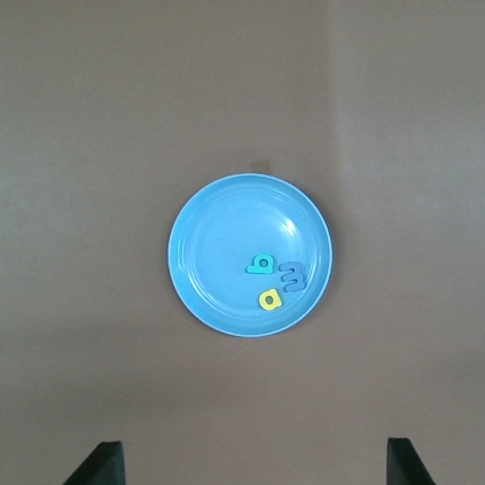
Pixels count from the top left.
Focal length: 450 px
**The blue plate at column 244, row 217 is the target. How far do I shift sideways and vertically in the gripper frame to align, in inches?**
You'd move 1.6 inches to the left and 4.2 inches up.

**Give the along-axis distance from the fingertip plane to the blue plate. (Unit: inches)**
About 15.7 inches.

